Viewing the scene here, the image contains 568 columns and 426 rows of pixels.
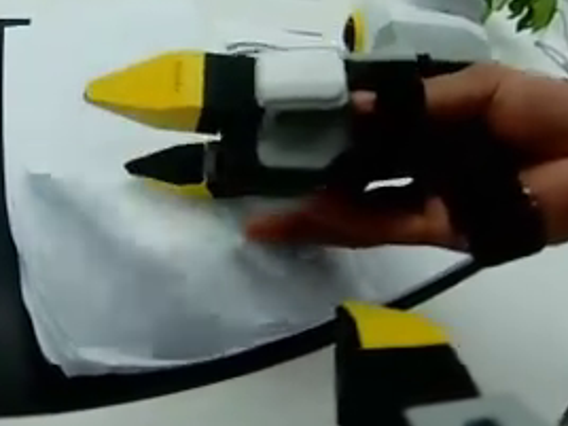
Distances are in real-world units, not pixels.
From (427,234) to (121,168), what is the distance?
0.173 meters

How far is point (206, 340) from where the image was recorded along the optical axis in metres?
0.203

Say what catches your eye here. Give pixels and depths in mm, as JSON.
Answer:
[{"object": "white sheet", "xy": [153, 261], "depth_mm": 218}]

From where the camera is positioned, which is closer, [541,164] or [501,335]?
[541,164]

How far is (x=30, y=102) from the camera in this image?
254mm

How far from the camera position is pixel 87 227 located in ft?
0.705

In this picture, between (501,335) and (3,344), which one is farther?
(501,335)

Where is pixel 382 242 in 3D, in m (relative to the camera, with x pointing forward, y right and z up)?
(0.199, 0.045, -0.014)

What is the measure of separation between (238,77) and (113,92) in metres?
0.049

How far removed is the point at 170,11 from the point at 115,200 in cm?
26.2

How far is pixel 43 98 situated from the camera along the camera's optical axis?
0.260 metres

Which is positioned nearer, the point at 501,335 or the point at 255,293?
the point at 255,293

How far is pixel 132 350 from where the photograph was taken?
0.182 m

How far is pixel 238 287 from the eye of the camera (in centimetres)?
22.8

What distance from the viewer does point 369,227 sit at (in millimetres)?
196

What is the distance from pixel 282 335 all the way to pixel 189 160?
0.103 metres

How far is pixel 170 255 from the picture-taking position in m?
0.224

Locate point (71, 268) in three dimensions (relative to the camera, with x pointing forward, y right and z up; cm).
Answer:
(19.7, -9.9, -3.0)
